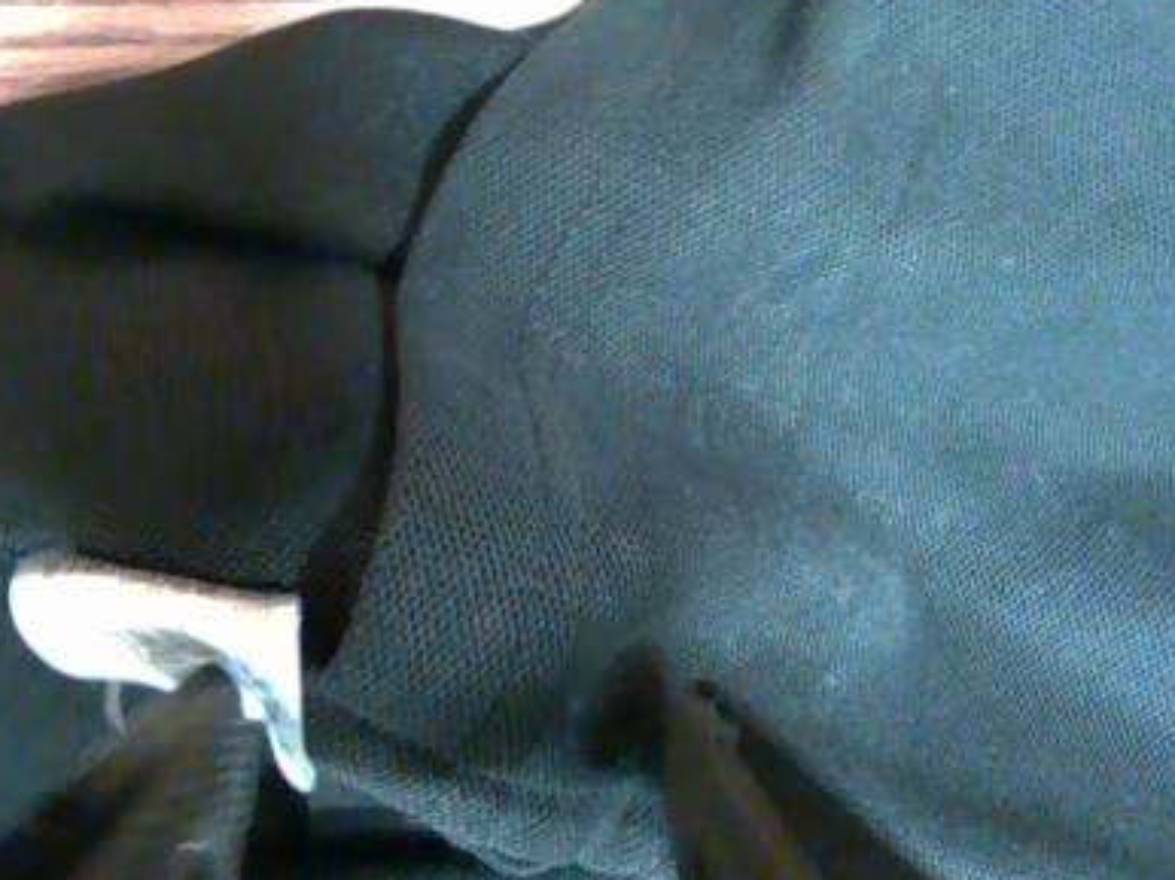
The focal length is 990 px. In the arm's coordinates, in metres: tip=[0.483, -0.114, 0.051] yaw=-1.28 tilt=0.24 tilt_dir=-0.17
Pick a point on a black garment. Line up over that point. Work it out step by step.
Black garment: pixel (799, 321)
Going straight down, the gripper lands at: (439, 651)
Gap right in the image ≈ 0.049 m
Gap up in the image ≈ 0.030 m
Image right, in the arm's axes = (cos(yaw), sin(yaw)) = (cos(-1.28), sin(-1.28)) = (0.287, -0.958)
Image up, in the arm's axes = (-sin(yaw), cos(yaw)) = (0.958, 0.287)
Move = gap right × image right + gap up × image up = 0.049 × (0.287, -0.958) + 0.030 × (0.958, 0.287) = (0.043, -0.038) m
New position = tip + move = (0.483, -0.114) + (0.043, -0.038) = (0.526, -0.152) m
Length of the move = √(0.043² + (-0.038)²) = 0.057 m
Already lined up (within 0.02 m)? 0.057 ≥ 0.02, so no
